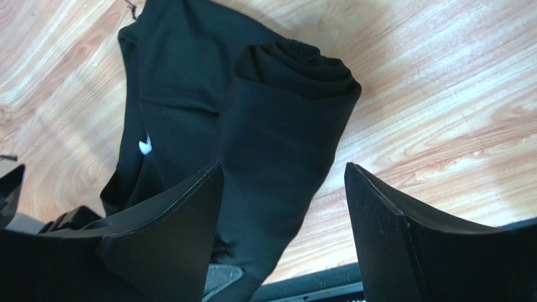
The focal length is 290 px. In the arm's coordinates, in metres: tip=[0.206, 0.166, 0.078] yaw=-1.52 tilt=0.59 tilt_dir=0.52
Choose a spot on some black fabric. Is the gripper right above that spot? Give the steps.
Black fabric: at (241, 100)
Spot straight below the gripper: (299, 148)
Offset right in the image: about -0.033 m
Offset up in the image: about 0.030 m
Image right, in the arm's axes = (cos(yaw), sin(yaw)) = (cos(-1.52), sin(-1.52)) = (0.051, -0.999)
Image up, in the arm's axes = (-sin(yaw), cos(yaw)) = (0.999, 0.051)
Move = offset right * image right + offset up * image up = -0.033 * (0.051, -0.999) + 0.030 * (0.999, 0.051) = (0.028, 0.034) m
Goal = tip + move = (0.206, 0.166) + (0.028, 0.034) = (0.234, 0.200) m
Length of the move = sqrt(0.028^2 + 0.034^2) = 0.044 m
Lined up (within 0.02 m)? 0.044 >= 0.02, so no
